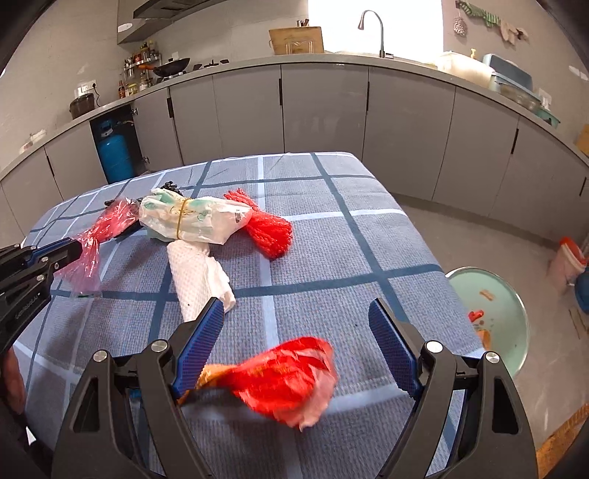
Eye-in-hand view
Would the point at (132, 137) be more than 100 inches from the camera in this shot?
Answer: No.
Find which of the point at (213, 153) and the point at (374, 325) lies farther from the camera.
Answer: The point at (213, 153).
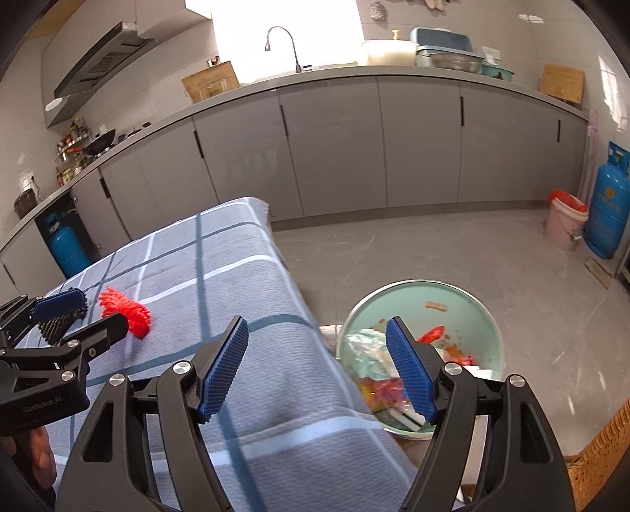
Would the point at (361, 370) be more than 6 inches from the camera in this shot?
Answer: Yes.
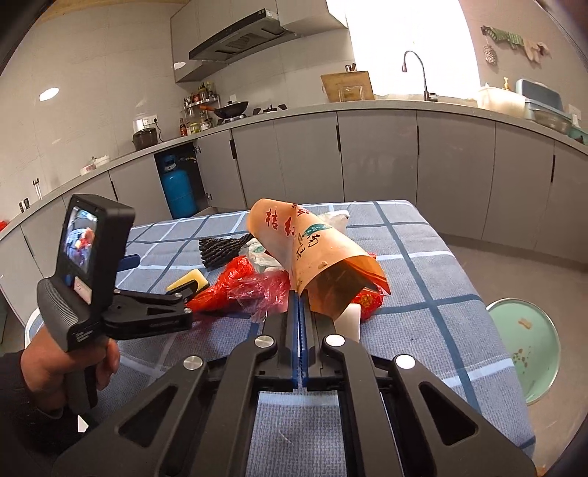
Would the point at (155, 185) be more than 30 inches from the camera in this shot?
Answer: Yes.
